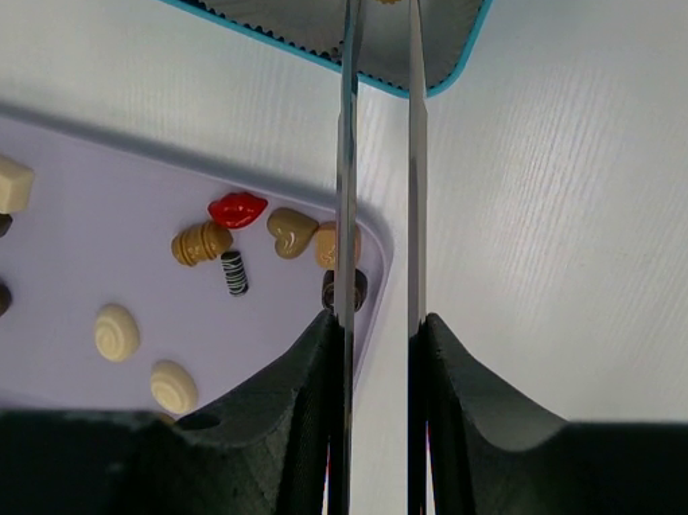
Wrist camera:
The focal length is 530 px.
Prompt: Would the cream square sit on the right once the photo is rotated through 180 degrees?
Response: yes

Prompt: If the gripper pulled the cream square sideways toward itself, which way would the cream square slide, right or left, from the camera's view?
Response: right

